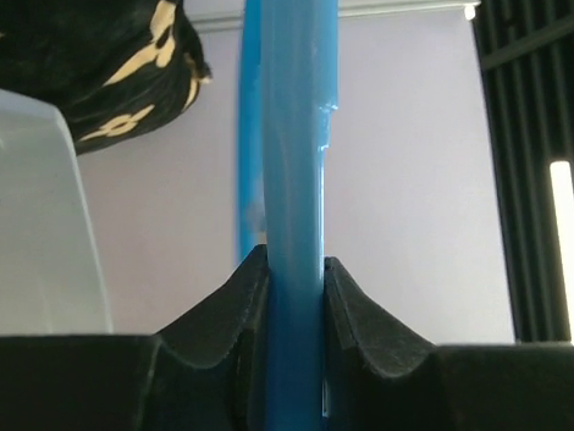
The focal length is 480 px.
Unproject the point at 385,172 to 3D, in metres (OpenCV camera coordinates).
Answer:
(0.211, -0.092, 1.014)

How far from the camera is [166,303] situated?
37.92 inches

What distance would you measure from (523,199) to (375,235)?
188.8 cm

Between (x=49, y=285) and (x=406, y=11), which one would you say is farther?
(x=406, y=11)

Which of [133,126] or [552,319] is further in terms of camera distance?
[552,319]

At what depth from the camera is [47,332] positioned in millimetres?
425

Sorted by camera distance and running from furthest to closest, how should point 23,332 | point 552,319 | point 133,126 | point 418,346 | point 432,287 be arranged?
point 552,319, point 432,287, point 133,126, point 23,332, point 418,346

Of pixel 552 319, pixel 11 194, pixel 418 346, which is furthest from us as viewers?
pixel 552 319

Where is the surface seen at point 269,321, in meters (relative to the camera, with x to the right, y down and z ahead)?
(-0.004, 0.024, 0.110)

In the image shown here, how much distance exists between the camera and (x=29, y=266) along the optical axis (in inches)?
16.30

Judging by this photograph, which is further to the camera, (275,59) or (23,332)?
(23,332)

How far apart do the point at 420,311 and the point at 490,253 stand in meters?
0.211

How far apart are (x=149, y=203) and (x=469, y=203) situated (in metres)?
0.686

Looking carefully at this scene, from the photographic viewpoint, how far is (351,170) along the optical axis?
100.2 cm

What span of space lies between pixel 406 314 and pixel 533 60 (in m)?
1.936

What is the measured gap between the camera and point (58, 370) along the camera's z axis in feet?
0.111

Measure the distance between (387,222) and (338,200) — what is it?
0.391 feet

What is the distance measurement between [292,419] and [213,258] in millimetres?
873

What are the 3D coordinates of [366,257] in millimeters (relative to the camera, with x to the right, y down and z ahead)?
(172, 88, 1022)

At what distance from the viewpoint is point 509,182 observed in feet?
8.687

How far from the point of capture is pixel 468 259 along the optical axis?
3.487 feet

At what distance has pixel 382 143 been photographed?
1007 mm

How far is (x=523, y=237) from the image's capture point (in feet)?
8.450
